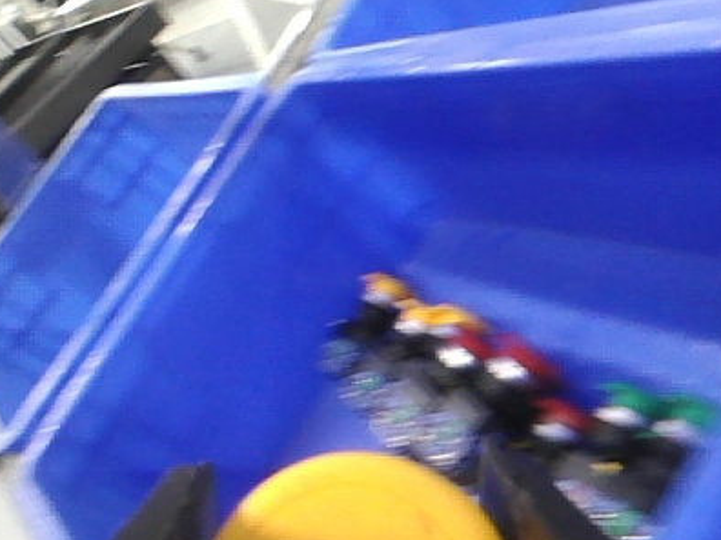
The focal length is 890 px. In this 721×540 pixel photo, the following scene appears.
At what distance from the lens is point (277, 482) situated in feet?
0.333

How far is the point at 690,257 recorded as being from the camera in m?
0.447

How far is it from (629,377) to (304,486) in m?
0.354

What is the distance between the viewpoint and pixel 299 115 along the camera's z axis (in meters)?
0.590

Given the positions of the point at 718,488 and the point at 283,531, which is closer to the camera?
the point at 283,531

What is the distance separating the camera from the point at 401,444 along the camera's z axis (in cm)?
48.8

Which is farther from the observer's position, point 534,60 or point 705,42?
point 534,60

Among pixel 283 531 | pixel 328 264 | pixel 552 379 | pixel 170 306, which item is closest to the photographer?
pixel 283 531

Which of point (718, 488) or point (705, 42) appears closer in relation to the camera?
point (718, 488)

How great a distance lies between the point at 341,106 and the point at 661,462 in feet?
0.948

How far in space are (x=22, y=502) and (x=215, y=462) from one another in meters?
0.128

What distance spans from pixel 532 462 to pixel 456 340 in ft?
1.254

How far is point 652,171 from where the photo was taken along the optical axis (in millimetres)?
398

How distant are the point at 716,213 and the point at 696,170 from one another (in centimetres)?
3.4

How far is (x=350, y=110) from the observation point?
54.4 centimetres

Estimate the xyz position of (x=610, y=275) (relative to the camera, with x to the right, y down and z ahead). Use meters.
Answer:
(0.133, 0.003, 0.479)

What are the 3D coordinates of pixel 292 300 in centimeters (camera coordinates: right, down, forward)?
(-4.7, 2.1, 61.6)

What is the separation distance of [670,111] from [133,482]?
40.3 cm

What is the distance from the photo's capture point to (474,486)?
1.475 feet

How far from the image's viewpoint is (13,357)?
0.949m

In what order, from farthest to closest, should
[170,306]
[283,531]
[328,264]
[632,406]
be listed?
[328,264]
[170,306]
[632,406]
[283,531]

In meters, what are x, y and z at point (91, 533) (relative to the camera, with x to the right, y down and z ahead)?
(-0.165, 0.162, 0.545)

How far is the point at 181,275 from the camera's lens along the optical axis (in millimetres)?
573
